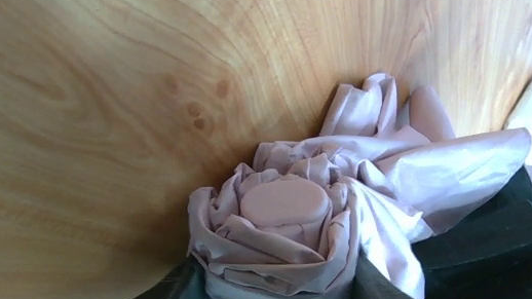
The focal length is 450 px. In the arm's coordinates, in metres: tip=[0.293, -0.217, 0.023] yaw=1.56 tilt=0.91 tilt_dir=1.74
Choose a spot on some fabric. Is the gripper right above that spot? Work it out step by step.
Fabric: at (271, 224)
Going straight down, the gripper lands at: (230, 227)
Offset right in the picture ≈ -0.009 m (measured in the arm's xy plane; from this camera angle, the point appears right of the landing spot)
Offset up in the picture ≈ 0.025 m
Picture right, in the arm's axes = (cos(yaw), sin(yaw)) = (cos(1.56), sin(1.56)) = (0.011, 1.000)
Picture up, in the arm's axes = (-sin(yaw), cos(yaw)) = (-1.000, 0.011)
Move = offset right · picture right + offset up · picture up = -0.009 · (0.011, 1.000) + 0.025 · (-1.000, 0.011) = (-0.025, -0.009) m
New position = tip + move = (0.293, -0.217) + (-0.025, -0.009) = (0.268, -0.226) m
Distance to move = √((-0.025)² + (-0.009)²) = 0.027 m
Lined up (within 0.02 m)? 0.027 ≥ 0.02, so no
